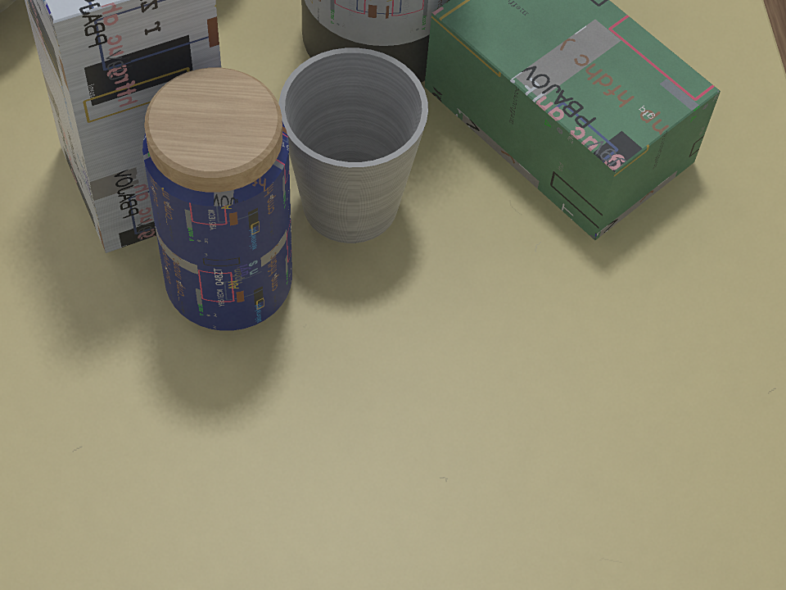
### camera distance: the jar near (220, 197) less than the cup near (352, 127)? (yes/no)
yes

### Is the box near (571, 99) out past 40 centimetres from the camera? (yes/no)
yes

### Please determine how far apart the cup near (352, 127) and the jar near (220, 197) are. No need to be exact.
15 centimetres

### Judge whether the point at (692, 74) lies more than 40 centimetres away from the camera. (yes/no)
yes

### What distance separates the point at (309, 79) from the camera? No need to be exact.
76 centimetres

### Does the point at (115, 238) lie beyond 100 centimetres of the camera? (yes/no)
no

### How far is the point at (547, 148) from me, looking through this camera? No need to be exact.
79 centimetres

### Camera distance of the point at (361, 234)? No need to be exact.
79 centimetres

